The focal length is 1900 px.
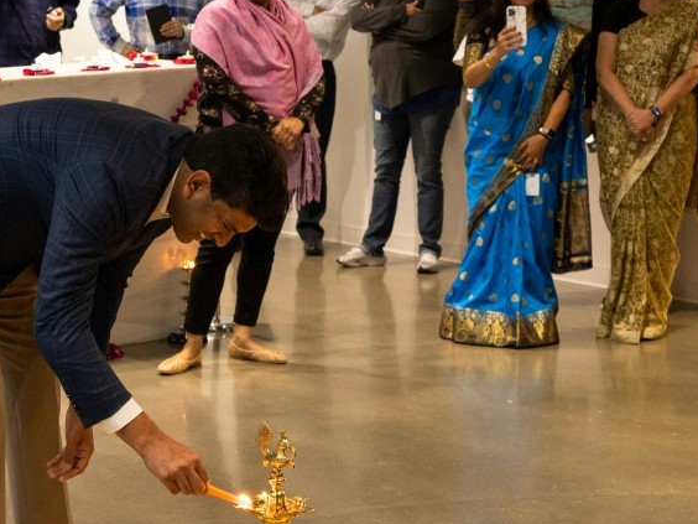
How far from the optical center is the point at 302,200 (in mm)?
7603

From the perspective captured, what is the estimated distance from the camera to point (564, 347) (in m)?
7.45

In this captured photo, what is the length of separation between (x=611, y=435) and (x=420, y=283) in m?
2.93

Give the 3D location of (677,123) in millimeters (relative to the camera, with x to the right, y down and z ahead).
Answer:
(1267, -536, 7563)

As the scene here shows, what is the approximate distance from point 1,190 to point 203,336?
3.23 meters

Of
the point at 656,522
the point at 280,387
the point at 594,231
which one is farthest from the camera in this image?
the point at 594,231

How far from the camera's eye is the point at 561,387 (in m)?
6.69

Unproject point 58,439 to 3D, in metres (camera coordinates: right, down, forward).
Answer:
(-0.65, 0.40, 4.20)

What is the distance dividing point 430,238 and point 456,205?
407 millimetres

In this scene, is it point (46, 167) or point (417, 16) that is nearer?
point (46, 167)

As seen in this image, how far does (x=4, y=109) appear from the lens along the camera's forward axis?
369 cm

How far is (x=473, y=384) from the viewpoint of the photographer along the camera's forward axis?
6.68 metres

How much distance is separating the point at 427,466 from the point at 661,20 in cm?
267

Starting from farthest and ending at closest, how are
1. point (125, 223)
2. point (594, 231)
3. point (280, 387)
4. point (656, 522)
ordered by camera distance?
point (594, 231)
point (280, 387)
point (656, 522)
point (125, 223)

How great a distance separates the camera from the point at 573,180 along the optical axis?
7.52 meters

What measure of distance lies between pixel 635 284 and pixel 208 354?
5.72 feet

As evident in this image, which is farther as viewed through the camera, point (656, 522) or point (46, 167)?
point (656, 522)

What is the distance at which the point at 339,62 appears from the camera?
10.2 metres

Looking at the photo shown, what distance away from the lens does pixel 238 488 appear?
5210 mm

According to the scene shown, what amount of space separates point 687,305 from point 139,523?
4.10 meters

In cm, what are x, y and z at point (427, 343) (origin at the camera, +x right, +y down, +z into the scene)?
(30, 32, 739)

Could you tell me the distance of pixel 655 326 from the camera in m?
7.63
